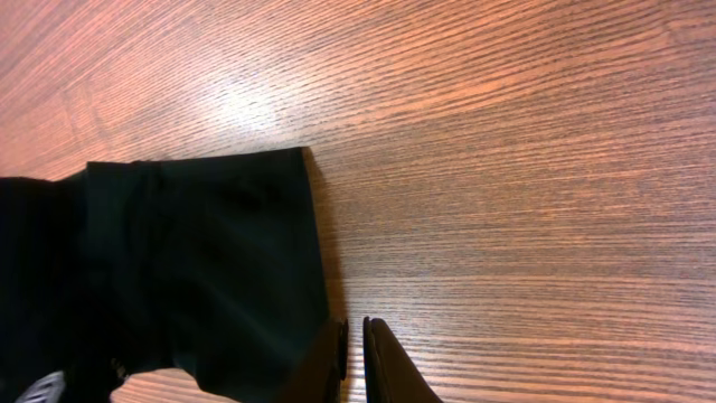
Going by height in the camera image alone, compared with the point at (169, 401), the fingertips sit higher.
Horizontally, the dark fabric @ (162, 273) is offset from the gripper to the left.
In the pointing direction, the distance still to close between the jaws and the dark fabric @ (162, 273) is 16 centimeters.
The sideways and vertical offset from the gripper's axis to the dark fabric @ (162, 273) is 15 centimeters left and 10 centimeters down.
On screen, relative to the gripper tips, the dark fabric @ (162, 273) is higher.
